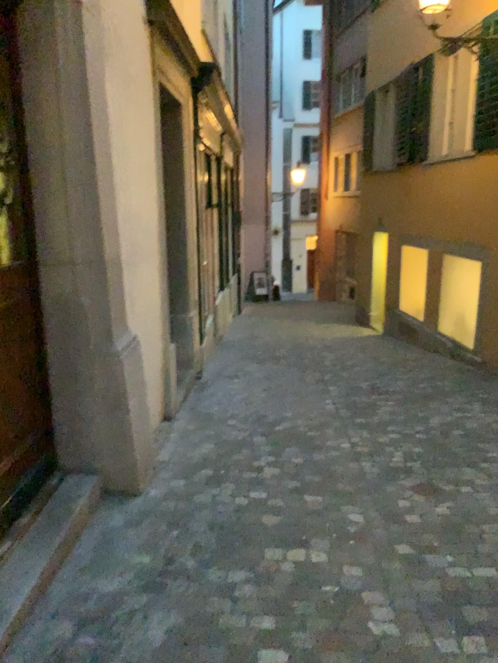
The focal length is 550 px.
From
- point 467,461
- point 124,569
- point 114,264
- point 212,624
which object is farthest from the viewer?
point 467,461

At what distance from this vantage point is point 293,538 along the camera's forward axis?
260 cm

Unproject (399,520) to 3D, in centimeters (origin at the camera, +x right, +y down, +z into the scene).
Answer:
(78, 101, 284)

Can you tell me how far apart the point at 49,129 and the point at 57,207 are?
1.15ft

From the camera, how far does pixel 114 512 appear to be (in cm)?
278

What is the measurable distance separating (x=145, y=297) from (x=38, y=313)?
1101mm

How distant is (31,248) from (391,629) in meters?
2.17

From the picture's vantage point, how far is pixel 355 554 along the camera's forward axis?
2.50m

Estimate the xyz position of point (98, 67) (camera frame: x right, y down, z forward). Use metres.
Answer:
(-0.72, -1.24, 2.67)

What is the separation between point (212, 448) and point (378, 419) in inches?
61.2

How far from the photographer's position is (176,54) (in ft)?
14.4

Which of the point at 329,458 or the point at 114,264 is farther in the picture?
the point at 329,458

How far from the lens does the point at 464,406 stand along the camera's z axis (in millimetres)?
4980

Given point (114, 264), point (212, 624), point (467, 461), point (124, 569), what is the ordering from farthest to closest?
point (467, 461) > point (114, 264) > point (124, 569) > point (212, 624)

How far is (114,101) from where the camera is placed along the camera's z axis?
326 centimetres

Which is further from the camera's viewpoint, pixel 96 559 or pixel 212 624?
pixel 96 559

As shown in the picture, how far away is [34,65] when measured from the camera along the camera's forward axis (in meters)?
2.48

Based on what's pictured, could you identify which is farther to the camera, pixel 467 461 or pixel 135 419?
pixel 467 461

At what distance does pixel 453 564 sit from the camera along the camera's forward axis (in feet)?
7.95

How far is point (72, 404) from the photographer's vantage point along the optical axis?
2859 millimetres

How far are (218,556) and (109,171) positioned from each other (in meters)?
1.92

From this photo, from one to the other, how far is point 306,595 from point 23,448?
140 centimetres

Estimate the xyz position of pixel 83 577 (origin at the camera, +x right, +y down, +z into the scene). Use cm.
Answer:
(-66, 102, 223)
